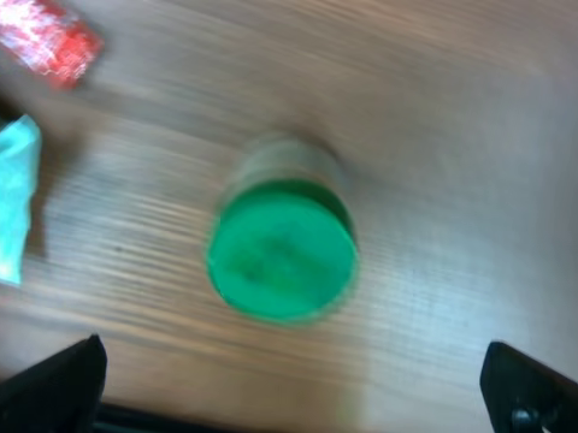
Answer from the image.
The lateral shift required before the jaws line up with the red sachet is 0.126 m left.
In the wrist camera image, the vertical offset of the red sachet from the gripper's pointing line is 0.074 m up.
